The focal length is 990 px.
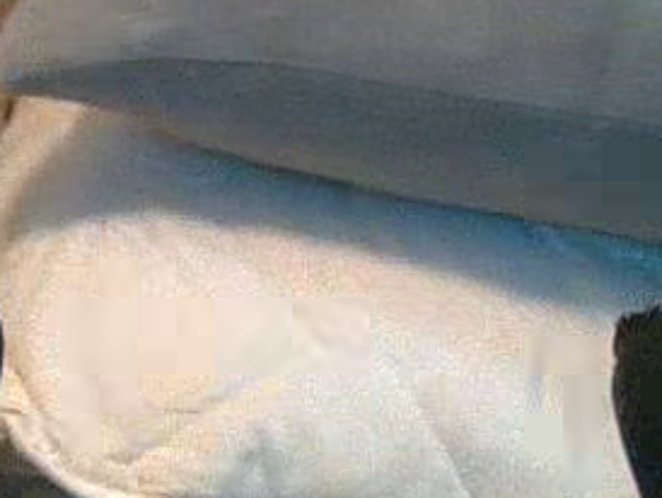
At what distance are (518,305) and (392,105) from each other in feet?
0.367

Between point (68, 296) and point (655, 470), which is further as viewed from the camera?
point (68, 296)

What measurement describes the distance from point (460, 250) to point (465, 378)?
54 mm

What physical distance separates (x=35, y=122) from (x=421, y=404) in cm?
23.4

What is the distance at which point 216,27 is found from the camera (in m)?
0.325

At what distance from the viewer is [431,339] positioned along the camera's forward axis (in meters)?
0.392

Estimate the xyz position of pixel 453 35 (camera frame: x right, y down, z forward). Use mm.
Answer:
(37, -67, 318)

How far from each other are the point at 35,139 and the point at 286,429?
19.3cm

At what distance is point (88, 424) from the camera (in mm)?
370

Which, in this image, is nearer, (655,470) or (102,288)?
(655,470)

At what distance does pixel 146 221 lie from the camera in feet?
1.344

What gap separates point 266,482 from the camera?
371 millimetres

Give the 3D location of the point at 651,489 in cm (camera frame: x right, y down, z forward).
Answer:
(3.0, 2.3, 9.9)

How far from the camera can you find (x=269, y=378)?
38.1 cm

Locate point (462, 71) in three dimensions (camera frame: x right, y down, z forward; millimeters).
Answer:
(40, -56, 320)

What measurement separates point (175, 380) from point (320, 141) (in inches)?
4.23

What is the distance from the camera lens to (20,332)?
1.270 feet

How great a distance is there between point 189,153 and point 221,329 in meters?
0.085

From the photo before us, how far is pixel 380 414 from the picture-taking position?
1.244ft

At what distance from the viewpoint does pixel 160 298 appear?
15.41 inches

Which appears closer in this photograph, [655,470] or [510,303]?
[655,470]
